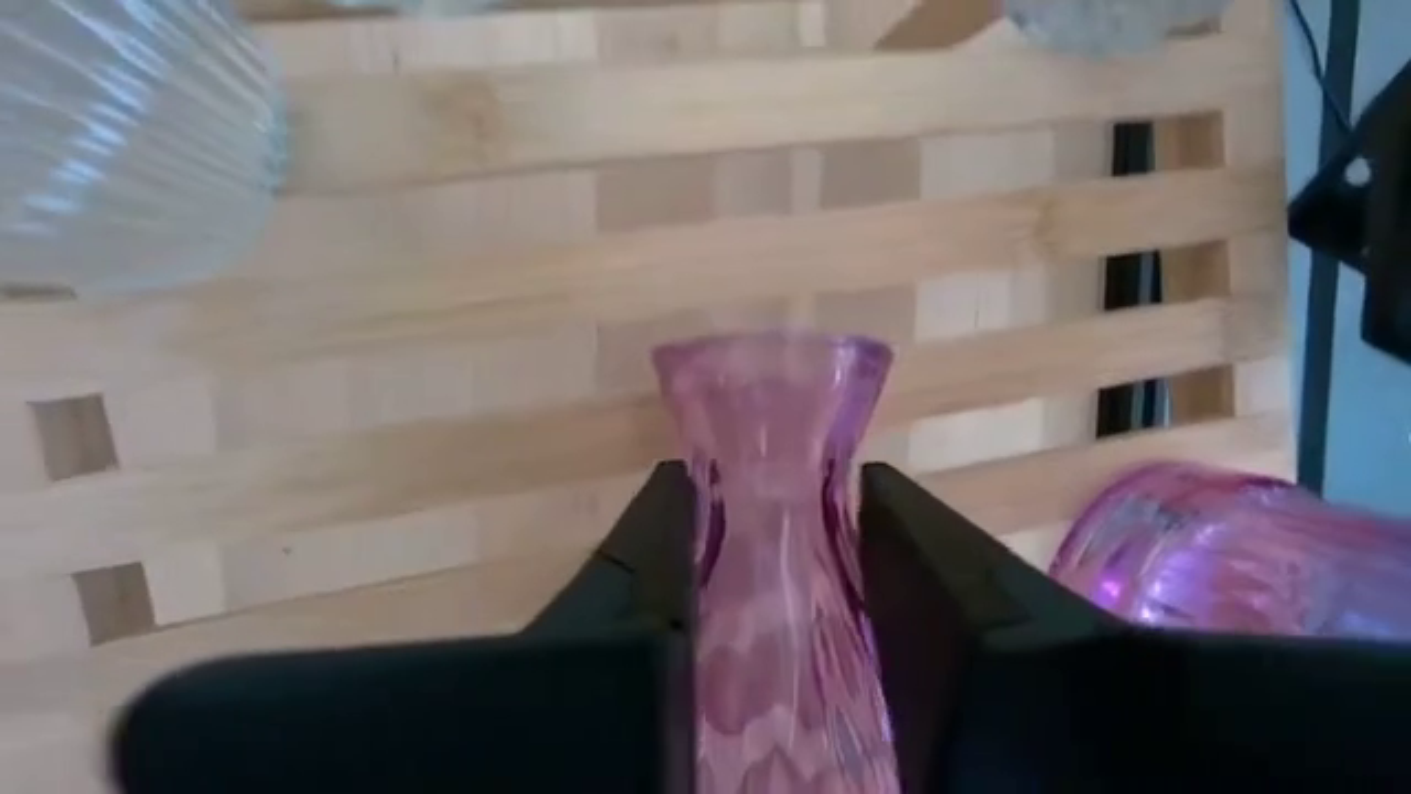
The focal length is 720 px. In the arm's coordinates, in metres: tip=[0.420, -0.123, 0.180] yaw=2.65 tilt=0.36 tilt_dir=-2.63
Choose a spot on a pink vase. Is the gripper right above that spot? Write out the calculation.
Pink vase: pixel (772, 576)
Spot straight below the gripper: (771, 518)
Gap right in the picture ≈ -0.003 m
Gap up in the picture ≈ -0.005 m
Picture right, in the arm's axes = (cos(yaw), sin(yaw)) = (cos(2.65), sin(2.65)) = (-0.882, 0.472)
Picture up, in the arm's axes = (-sin(yaw), cos(yaw)) = (-0.472, -0.882)
Move = gap right × picture right + gap up × picture up = -0.003 × (-0.882, 0.472) + (-0.005) × (-0.472, -0.882) = (0.005, 0.003) m
Goal = tip + move = (0.420, -0.123) + (0.005, 0.003) = (0.425, -0.120) m
Distance to move = √(0.005² + 0.003²) = 0.006 m
Lined up (within 0.02 m)? 0.006 < 0.02, so yes
